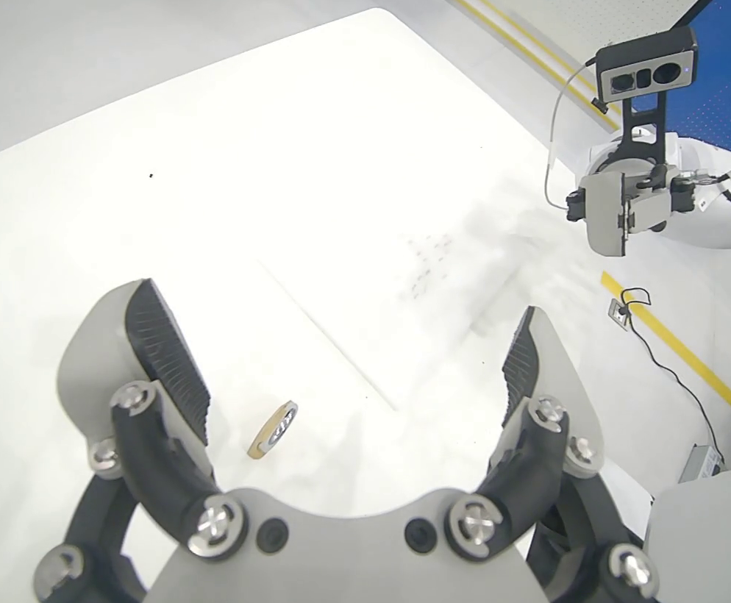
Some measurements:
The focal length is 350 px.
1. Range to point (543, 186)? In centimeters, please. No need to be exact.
59 centimeters
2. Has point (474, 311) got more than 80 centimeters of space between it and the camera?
no
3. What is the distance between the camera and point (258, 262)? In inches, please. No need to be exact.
13 inches
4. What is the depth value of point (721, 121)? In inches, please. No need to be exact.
84 inches
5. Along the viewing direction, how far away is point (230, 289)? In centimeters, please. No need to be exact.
31 centimeters
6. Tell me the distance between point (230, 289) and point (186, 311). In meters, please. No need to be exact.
0.04 meters
